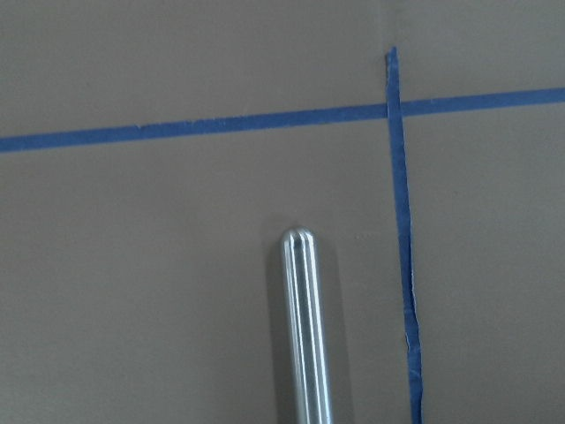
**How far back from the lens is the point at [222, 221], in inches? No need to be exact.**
11 in

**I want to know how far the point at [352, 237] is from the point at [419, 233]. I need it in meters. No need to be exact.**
0.05 m

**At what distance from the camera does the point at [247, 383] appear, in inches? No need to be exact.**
11 in

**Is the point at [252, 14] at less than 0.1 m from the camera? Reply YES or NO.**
NO

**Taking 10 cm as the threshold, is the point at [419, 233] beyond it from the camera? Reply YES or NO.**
YES

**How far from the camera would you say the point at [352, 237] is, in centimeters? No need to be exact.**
27 cm

